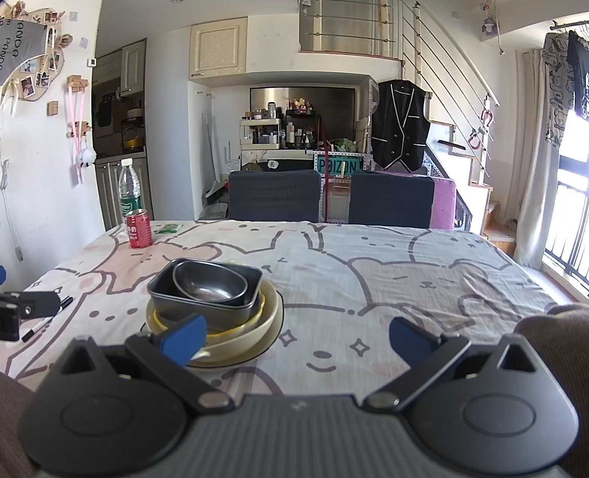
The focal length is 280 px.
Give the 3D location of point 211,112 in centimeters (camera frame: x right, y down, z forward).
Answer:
(-82.5, -127.0, 257.2)

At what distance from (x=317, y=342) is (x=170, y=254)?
44.3cm

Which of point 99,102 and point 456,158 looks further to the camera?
point 99,102

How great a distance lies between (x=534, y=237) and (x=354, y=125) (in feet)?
7.027

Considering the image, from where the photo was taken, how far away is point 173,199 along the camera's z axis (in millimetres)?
2404

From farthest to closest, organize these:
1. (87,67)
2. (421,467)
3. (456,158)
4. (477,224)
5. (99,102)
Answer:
(99,102) → (477,224) → (456,158) → (87,67) → (421,467)

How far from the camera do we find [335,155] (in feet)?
7.189

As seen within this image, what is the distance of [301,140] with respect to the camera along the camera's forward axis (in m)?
2.267

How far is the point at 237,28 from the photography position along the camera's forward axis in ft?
5.902

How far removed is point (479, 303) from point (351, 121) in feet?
8.001

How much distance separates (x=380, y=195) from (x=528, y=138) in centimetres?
251.2

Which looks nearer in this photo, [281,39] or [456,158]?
[281,39]

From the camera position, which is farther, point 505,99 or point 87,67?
point 505,99

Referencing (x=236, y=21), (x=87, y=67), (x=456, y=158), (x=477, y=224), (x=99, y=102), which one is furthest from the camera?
(x=99, y=102)

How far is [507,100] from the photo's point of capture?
2.209 meters

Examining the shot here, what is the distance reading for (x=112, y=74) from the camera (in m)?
2.034

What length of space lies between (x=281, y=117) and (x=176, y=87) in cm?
96.3

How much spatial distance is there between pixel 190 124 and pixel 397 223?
1874mm

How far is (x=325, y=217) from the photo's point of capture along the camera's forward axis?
237.4 centimetres

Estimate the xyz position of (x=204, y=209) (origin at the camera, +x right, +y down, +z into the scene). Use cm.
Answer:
(-86.1, -28.8, 262.2)

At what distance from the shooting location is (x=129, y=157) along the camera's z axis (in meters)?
2.280

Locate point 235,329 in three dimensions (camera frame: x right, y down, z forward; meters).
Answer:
(-0.069, 0.103, 0.312)

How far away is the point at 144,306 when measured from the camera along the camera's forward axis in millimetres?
447
